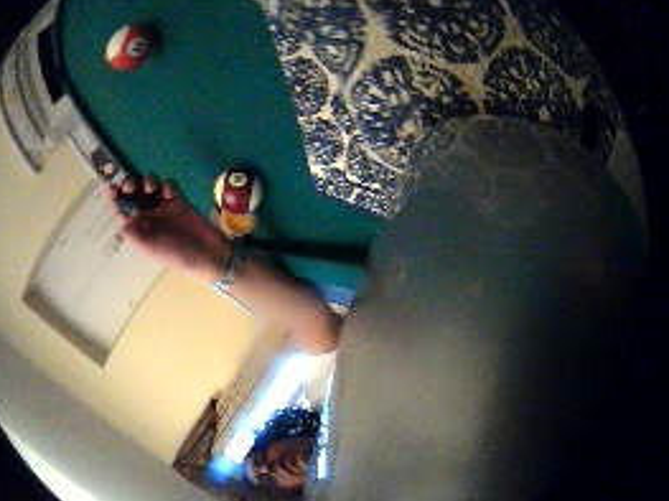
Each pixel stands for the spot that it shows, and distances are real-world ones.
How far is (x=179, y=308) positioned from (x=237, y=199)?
2732mm

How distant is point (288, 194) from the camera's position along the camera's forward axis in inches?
8.75

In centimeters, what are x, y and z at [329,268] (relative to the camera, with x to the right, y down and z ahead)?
(-0.6, 2.3, 25.6)

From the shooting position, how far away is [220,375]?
2.027 meters

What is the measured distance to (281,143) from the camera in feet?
0.534

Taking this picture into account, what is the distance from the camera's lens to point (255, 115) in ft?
0.475

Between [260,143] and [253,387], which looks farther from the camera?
[253,387]

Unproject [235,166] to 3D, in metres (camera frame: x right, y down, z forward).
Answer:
(-0.126, -0.110, 0.221)

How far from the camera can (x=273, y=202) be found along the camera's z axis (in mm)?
252

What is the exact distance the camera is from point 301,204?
0.749 feet

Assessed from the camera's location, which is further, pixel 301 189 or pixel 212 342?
pixel 212 342

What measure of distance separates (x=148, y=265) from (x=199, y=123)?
9.502 ft

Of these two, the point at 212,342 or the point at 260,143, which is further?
the point at 212,342

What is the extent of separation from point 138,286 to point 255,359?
6.065 feet

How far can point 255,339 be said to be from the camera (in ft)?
7.846

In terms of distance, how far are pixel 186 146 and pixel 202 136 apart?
66 mm

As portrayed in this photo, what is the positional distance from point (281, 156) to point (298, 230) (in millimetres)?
119

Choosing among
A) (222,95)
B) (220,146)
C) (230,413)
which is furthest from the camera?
(230,413)

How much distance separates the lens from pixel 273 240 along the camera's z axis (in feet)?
1.120

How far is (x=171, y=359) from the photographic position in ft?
5.836

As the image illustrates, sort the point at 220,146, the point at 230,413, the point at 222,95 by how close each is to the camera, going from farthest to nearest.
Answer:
the point at 230,413 → the point at 220,146 → the point at 222,95

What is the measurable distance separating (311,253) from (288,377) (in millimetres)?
2801

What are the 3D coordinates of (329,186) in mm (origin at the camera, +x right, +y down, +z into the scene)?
(-4, -60, 180)
